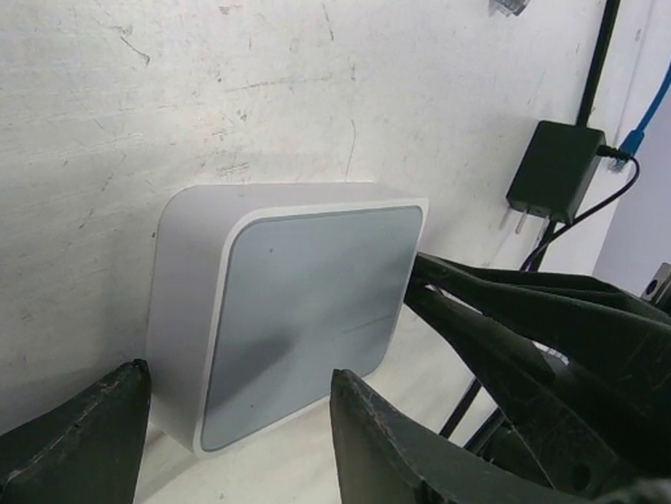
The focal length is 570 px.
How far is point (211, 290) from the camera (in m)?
0.132
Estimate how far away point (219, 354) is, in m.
0.140
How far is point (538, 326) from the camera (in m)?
0.184
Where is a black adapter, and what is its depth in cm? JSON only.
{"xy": [556, 169], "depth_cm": 31.5}
